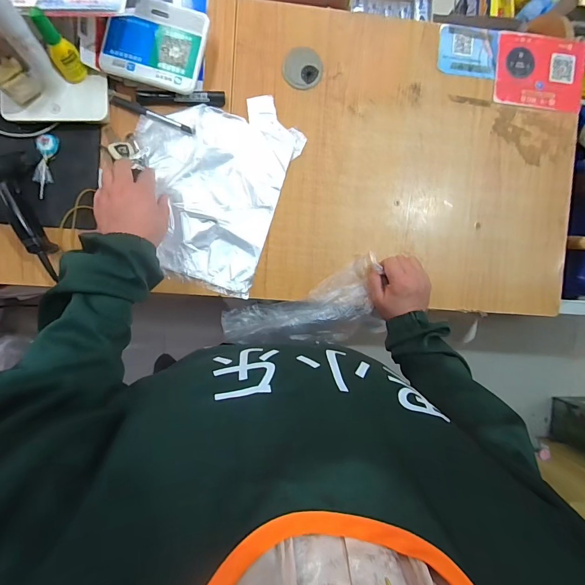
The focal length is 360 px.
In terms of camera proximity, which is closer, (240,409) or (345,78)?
(240,409)

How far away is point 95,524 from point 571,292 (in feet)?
2.993

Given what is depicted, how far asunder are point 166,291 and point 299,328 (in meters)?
0.220

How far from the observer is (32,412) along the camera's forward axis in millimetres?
320

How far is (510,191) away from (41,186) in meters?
0.763

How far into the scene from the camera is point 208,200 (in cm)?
56.6

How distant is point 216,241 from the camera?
578 millimetres

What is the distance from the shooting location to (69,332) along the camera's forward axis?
1.276ft

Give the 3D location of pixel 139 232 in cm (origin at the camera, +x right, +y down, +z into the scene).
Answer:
(-19.8, -7.7, 46.3)

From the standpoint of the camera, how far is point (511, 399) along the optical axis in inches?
68.49

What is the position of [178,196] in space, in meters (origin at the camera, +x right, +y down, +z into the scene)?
(-0.184, -0.155, 0.575)

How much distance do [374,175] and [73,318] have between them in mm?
486

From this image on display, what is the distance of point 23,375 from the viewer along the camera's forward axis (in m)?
0.361

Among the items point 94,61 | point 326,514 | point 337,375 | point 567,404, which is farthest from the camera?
point 567,404

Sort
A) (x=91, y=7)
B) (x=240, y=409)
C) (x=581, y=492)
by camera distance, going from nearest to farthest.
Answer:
(x=240, y=409), (x=91, y=7), (x=581, y=492)

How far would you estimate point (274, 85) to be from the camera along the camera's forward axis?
0.573 m

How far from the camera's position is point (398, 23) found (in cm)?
57.8

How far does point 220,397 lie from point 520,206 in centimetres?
61.7

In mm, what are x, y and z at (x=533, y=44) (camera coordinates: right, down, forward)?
(400, -411, 593)

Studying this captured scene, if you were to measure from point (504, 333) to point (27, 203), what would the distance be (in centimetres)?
180.2

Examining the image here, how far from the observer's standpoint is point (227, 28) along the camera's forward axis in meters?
0.568

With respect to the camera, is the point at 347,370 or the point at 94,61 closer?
the point at 347,370

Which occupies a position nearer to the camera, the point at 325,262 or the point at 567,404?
the point at 325,262
